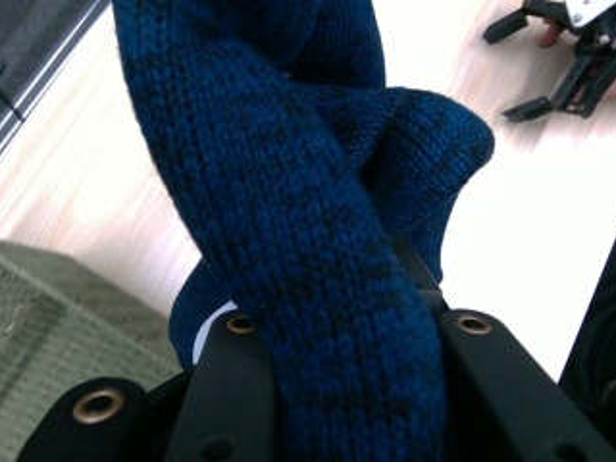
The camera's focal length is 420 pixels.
> Estimate the distance that separates the knit @ (x=312, y=231) and pixel (x=264, y=218). (Unit: cm)
0.8 centimeters
> Is the distance from the camera to pixel (x=31, y=312) greater than the distance to pixel (x=457, y=366)? Write 1 for yes and 0 for no.
1
> What depth would a depth sensor at the camera report for the knit @ (x=312, y=231)? (Unit: cm)
6.7 centimeters
> Determine the distance from pixel (x=320, y=235) to pixel (x=513, y=189). (Unit: cm)
41.0 centimeters
> what's the real distance pixel (x=470, y=183) to pixel (x=457, y=366)
(Unit: cm)
38.8 centimeters
> distance from camera to pixel (x=320, y=235)? (Unit: cm)
6.7 centimeters
> How far off is pixel (x=551, y=278) from whoever took this picture? (Unit: cm)
40.2 centimeters
> What distance separates pixel (x=470, y=183) from the camera? (Unit: cm)
42.3 centimeters
